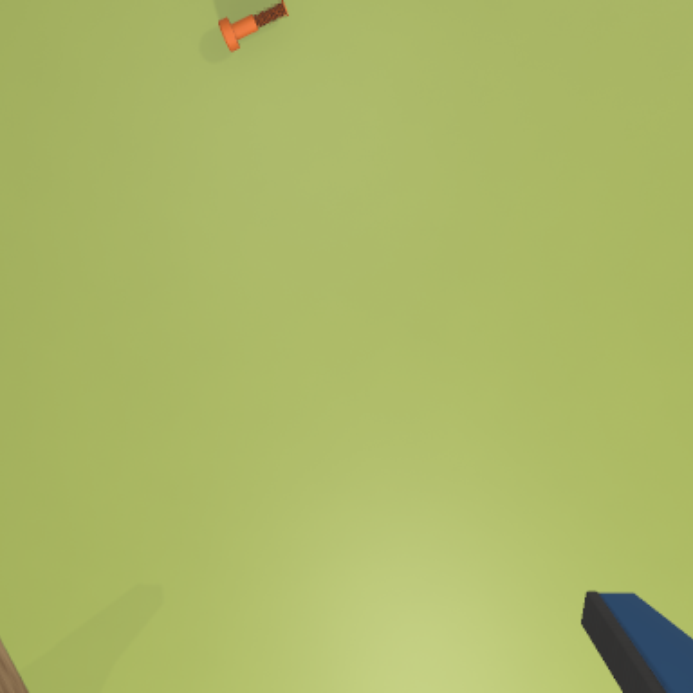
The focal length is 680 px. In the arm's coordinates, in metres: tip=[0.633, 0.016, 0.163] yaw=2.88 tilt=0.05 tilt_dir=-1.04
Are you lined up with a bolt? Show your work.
Bolt: pixel (249, 24)
Going straight down, the gripper lands at: (290, 380)
Offset right in the picture ≈ -0.013 m
Offset up in the picture ≈ 0.115 m
Picture right, in the arm's axes = (cos(yaw), sin(yaw)) = (cos(2.88), sin(2.88)) = (-0.966, 0.259)
Picture up, in the arm's axes = (-sin(yaw), cos(yaw)) = (-0.259, -0.966)
Move = offset right × picture right + offset up × picture up = -0.013 × (-0.966, 0.259) + 0.115 × (-0.259, -0.966) = (-0.017, -0.114) m
Target = tip + move = (0.633, 0.016) + (-0.017, -0.114) = (0.616, -0.098) m
Length of the move = √((-0.017)² + (-0.114)²) = 0.115 m
Lined up (within 0.02 m)? 0.115 ≥ 0.02, so no
